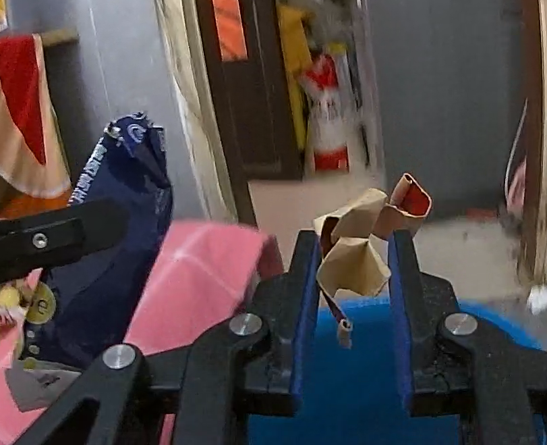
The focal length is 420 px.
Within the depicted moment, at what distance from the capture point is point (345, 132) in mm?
1585

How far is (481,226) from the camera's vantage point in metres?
1.09

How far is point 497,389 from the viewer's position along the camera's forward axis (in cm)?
5.6

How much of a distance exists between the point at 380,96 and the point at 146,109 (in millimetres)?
584

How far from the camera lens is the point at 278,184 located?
1.66 meters

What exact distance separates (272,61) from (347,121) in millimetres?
385

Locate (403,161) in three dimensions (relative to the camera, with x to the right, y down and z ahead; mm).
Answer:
(352, -163, 1075)

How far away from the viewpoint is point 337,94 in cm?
152.1

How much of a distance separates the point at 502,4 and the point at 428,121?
1.227 feet

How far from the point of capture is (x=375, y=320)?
35.8cm

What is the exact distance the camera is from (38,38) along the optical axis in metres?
0.59

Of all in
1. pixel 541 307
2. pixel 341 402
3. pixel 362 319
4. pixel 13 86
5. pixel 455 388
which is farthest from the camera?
pixel 541 307

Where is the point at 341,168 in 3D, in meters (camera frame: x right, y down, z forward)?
(0.273, -0.216, 1.638)

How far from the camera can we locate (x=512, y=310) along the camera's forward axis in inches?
31.02

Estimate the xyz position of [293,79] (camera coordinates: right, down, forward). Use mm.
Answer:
(71, -556, 1550)

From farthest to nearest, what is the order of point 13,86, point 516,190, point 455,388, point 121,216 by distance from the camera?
1. point 516,190
2. point 13,86
3. point 121,216
4. point 455,388

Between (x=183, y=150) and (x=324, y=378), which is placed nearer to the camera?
(x=324, y=378)

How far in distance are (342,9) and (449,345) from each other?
1583mm

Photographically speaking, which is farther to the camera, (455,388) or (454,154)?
(454,154)

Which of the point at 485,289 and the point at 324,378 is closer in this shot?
the point at 324,378

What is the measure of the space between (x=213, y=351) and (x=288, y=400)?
1.6 centimetres

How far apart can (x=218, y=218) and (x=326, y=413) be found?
1.741 ft

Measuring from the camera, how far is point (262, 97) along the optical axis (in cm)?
151.1
